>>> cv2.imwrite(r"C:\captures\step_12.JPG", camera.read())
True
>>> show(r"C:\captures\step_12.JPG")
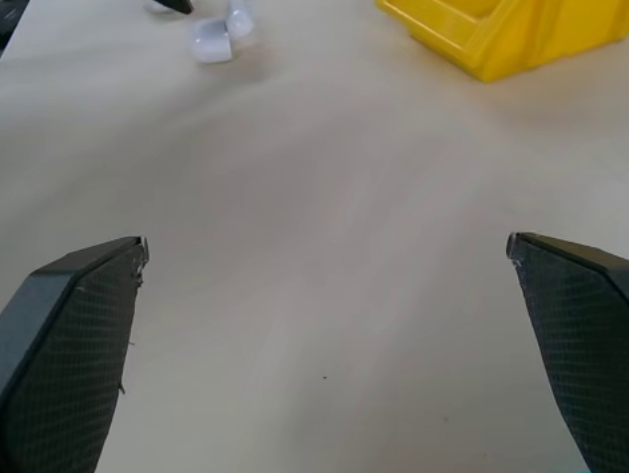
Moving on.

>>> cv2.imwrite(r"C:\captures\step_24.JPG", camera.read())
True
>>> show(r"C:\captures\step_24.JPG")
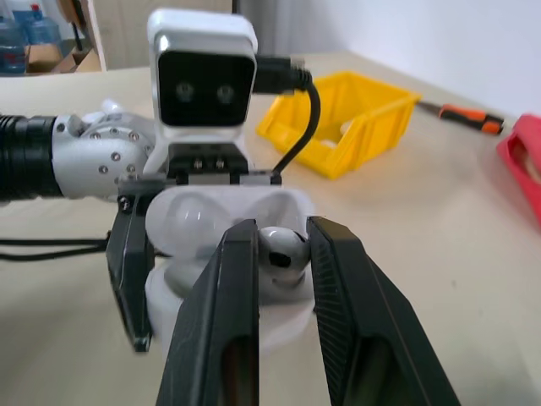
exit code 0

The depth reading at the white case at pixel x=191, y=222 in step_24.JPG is 10.7 cm.
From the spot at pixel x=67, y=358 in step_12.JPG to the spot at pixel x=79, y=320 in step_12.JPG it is 0.6 cm.
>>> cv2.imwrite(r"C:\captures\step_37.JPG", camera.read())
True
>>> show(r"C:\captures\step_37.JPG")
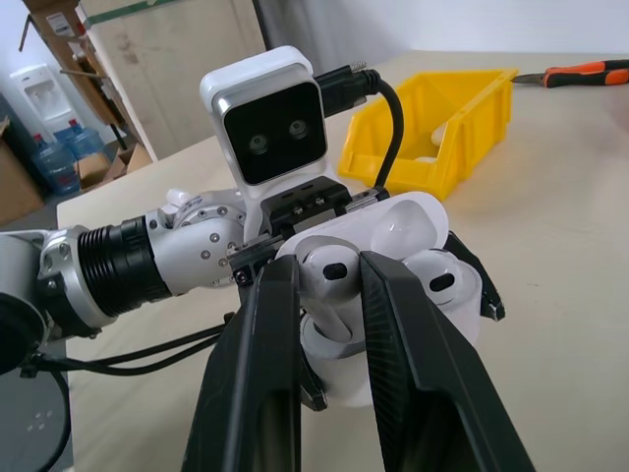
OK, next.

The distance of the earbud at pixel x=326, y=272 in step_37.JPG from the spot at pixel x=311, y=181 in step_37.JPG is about 9.0 cm.
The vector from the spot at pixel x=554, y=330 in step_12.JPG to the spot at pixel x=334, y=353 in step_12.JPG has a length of 13.1 cm.
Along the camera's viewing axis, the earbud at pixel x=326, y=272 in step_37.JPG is 10.0 cm out.
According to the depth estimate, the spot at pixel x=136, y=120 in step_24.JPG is 22.2 cm from the camera.
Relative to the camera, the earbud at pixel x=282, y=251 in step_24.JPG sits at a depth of 9.5 cm.
